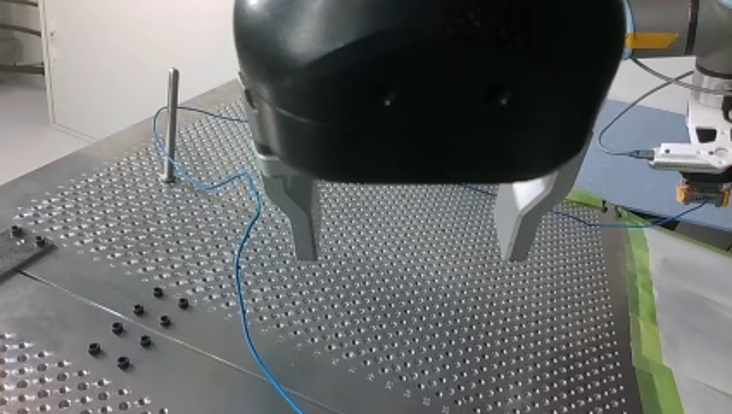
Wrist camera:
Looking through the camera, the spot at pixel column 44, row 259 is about 0.55 m away.
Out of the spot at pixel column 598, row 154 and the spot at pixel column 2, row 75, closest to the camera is the spot at pixel column 598, row 154.
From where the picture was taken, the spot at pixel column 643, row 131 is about 1.34 m away.
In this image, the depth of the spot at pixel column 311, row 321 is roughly 0.57 m.
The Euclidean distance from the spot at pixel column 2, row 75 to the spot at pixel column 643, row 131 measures 2.41 m.
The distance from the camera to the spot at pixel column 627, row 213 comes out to 1.03 m.
